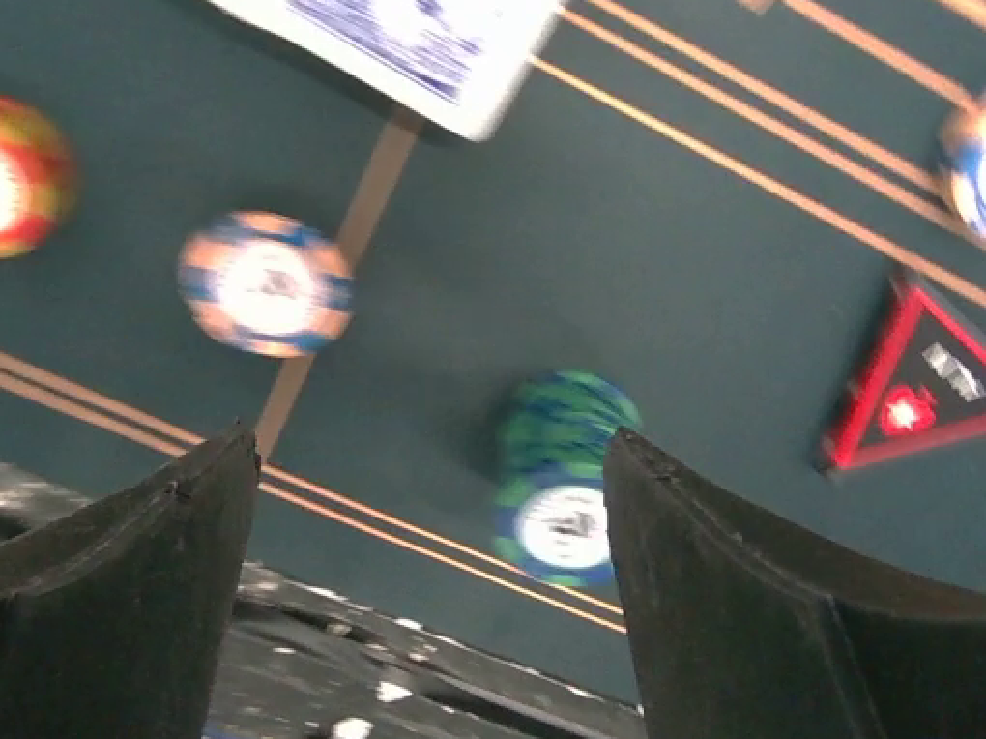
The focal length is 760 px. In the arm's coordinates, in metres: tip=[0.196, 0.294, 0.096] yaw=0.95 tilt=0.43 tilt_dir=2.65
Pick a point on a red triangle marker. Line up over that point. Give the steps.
Red triangle marker: pixel (932, 387)
Spot straight below the gripper: (445, 298)
Offset right in the picture ~ 0.142 m
Offset up in the picture ~ -0.021 m
Picture right, in the arm's axes = (cos(yaw), sin(yaw)) = (cos(0.95), sin(0.95)) = (0.582, 0.813)
Picture up, in the arm's axes = (-sin(yaw), cos(yaw)) = (-0.813, 0.582)
Move = offset right * picture right + offset up * picture up = 0.142 * (0.582, 0.813) + (-0.021) * (-0.813, 0.582) = (0.100, 0.103) m
Goal = tip + move = (0.196, 0.294) + (0.100, 0.103) = (0.296, 0.397) m
Distance to move = sqrt(0.100**2 + 0.103**2) = 0.144 m
Already lined up (within 0.02 m)? 0.144 >= 0.02, so no
